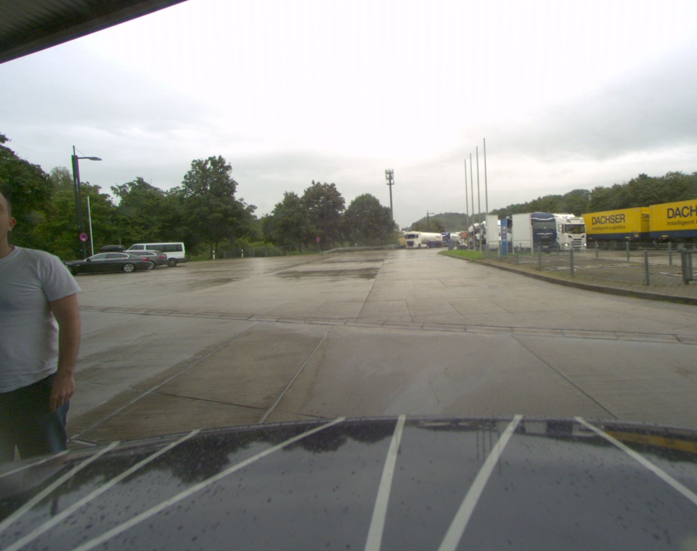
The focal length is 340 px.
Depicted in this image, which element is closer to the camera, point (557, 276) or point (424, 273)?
point (557, 276)

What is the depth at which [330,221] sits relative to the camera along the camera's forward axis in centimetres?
5864

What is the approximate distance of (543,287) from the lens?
34.3 ft

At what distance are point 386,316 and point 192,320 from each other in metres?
4.37

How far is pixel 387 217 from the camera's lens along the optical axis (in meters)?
64.3

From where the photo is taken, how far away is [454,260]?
2430 cm

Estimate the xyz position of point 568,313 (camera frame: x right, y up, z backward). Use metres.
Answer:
(4.67, -0.82, -6.73)

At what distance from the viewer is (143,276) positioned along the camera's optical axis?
2271cm

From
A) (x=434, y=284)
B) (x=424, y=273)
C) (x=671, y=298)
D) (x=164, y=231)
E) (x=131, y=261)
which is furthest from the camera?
(x=164, y=231)

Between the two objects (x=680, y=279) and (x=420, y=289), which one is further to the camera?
(x=420, y=289)

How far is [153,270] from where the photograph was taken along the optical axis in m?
28.4

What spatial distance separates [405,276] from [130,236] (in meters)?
36.3

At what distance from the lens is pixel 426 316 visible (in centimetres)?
732

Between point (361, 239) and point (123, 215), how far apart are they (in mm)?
36154

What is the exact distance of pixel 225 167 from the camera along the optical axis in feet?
151

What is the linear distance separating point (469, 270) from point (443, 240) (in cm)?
6221

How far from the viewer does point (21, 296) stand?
1.88 meters

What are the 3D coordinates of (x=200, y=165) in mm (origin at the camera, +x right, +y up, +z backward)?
(-17828, 13759, -44736)

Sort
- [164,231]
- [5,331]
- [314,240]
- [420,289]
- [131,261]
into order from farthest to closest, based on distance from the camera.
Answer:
1. [314,240]
2. [164,231]
3. [131,261]
4. [420,289]
5. [5,331]

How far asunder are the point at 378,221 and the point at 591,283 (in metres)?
55.8

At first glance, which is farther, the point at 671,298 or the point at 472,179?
the point at 472,179

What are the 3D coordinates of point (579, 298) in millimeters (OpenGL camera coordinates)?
(6138, -643, -8370)

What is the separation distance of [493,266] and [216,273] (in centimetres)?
1674
